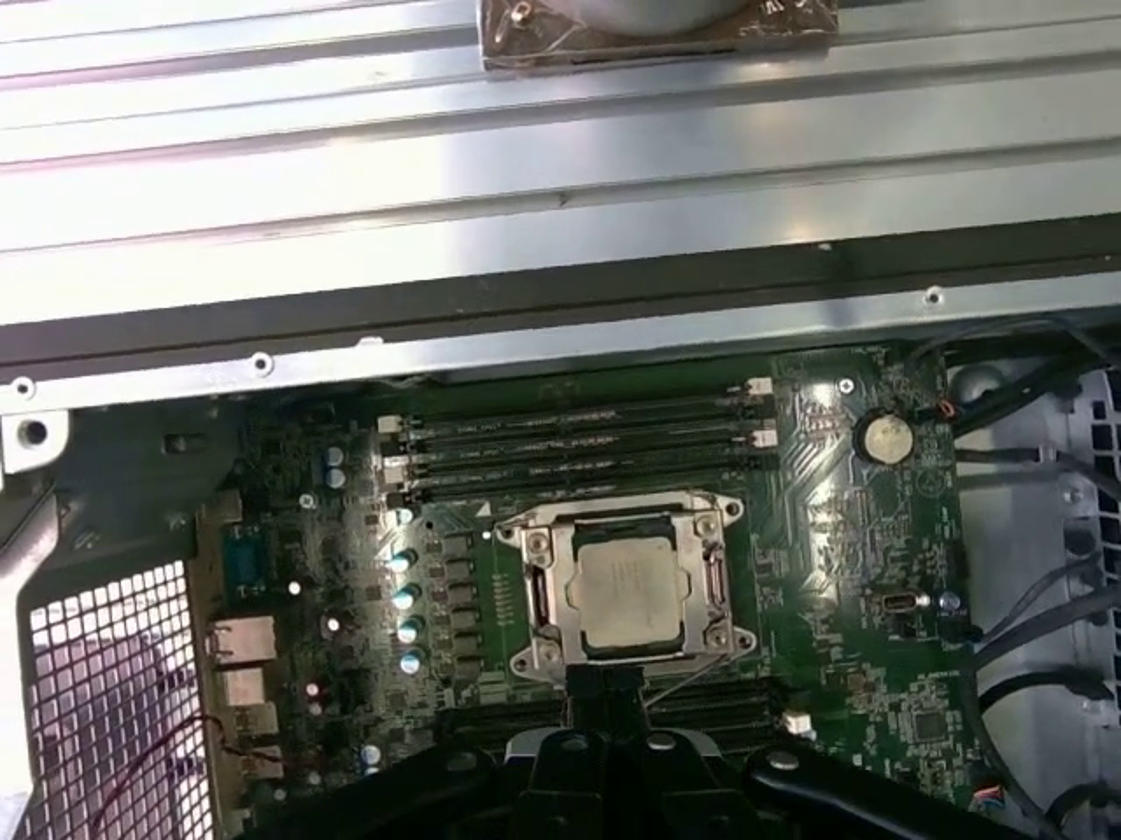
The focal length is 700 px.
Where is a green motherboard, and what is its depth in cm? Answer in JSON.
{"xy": [387, 490], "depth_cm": 28.6}
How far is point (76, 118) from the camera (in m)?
0.315
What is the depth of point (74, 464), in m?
0.163
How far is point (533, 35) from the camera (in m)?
0.306
